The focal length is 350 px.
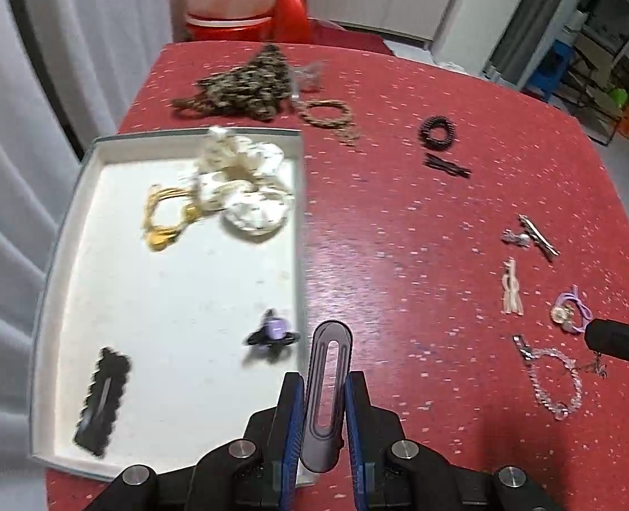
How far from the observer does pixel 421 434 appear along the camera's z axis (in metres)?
0.227

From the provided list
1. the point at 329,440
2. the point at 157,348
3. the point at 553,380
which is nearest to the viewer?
the point at 329,440

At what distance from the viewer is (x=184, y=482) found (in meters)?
0.067

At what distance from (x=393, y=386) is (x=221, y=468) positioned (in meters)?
0.200

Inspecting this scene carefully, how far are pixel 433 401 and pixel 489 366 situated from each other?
0.208 feet

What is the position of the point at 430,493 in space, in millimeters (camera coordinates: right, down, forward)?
(25, 50, 58)

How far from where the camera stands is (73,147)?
0.574 m

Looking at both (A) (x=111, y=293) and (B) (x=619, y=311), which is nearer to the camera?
(A) (x=111, y=293)

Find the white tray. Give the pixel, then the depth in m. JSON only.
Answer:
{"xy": [57, 269], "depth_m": 0.229}

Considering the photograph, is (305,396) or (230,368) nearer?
(305,396)

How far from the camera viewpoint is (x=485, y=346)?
268mm

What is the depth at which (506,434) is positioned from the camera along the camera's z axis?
0.232 meters

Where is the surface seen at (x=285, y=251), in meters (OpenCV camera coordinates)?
(-0.023, -0.004, 0.281)

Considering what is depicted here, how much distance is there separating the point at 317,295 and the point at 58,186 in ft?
1.487

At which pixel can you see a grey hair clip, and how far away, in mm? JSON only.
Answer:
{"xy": [326, 393], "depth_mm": 120}

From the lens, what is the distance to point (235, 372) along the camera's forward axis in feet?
0.758

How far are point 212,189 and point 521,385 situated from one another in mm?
313

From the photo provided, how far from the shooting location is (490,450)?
22.5 cm

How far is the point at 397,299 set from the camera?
0.277 metres
